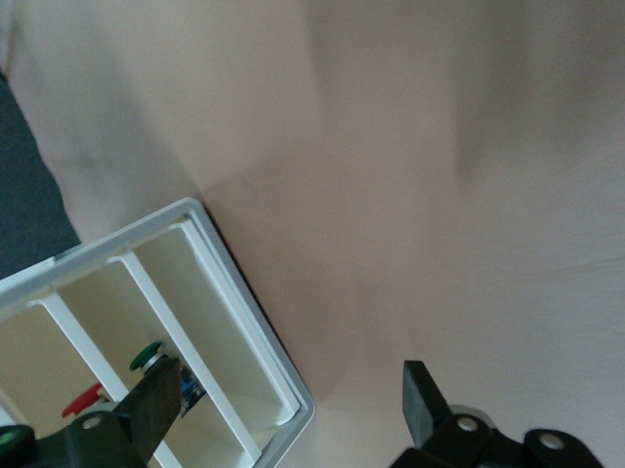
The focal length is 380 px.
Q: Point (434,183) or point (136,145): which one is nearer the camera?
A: point (434,183)
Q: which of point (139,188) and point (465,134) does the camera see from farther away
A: point (139,188)
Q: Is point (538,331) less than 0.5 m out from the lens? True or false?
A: True.
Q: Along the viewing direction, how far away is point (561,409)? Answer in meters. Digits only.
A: 0.24
